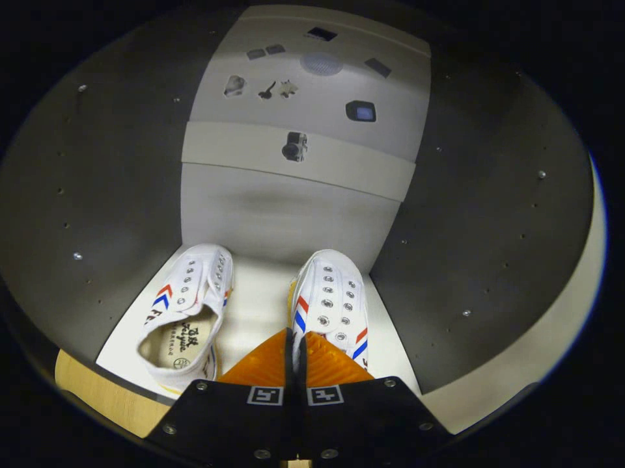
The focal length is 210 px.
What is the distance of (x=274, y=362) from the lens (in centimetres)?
9.2

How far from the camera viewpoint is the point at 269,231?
32.2 cm

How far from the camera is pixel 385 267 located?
0.321m

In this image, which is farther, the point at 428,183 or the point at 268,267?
the point at 268,267

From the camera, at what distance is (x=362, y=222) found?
32.1 cm

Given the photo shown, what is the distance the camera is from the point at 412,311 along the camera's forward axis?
224 millimetres

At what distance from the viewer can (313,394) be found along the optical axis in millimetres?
58

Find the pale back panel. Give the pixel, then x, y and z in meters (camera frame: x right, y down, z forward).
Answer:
(291, 215), at (-0.031, -0.031, 0.311)

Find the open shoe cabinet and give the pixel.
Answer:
[89,215]

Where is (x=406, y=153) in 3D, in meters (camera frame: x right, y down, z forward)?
(0.141, -0.138, 0.274)

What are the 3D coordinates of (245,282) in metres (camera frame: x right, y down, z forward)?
(-0.094, 0.079, 0.286)

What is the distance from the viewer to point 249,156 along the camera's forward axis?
26.6 centimetres

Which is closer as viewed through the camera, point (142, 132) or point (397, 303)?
point (142, 132)

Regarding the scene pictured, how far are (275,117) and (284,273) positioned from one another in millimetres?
264

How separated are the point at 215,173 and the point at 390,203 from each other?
26.1 cm

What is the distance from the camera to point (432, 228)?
22.8cm

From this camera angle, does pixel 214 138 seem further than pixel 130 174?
Yes

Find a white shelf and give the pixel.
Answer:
(258, 305)

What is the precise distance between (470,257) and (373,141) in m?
0.212

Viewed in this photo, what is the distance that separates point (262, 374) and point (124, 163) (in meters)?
0.231
